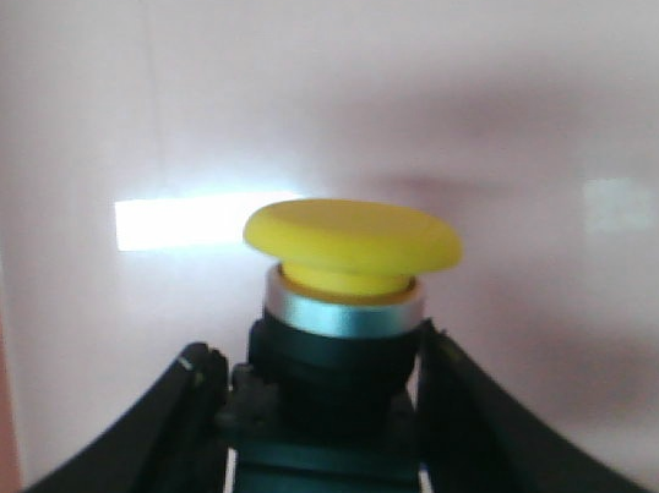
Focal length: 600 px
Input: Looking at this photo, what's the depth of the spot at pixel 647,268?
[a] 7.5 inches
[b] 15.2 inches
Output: [a]
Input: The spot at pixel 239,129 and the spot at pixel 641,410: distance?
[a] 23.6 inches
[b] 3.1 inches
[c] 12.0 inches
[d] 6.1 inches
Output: [d]
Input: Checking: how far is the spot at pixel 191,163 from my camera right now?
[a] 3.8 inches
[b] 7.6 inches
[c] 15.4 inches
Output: [b]
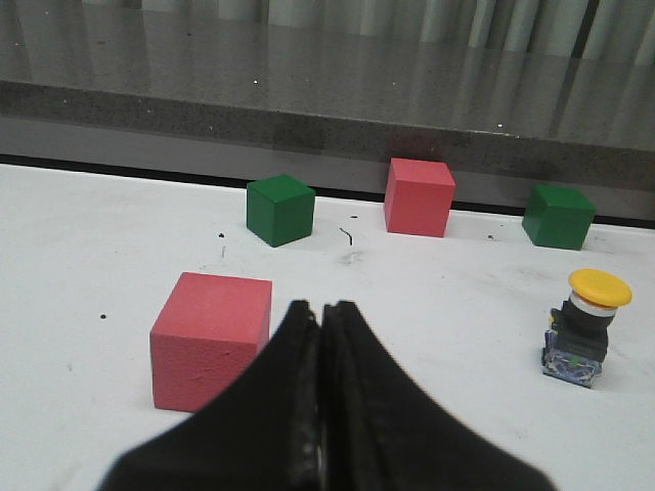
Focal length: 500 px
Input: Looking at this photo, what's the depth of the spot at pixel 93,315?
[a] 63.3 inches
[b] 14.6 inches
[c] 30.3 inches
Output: [b]
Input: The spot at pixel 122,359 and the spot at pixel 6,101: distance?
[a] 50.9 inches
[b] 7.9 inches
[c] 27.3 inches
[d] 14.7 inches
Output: [d]
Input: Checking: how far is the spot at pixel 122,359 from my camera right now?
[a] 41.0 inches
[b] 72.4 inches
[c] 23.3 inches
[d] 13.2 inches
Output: [d]
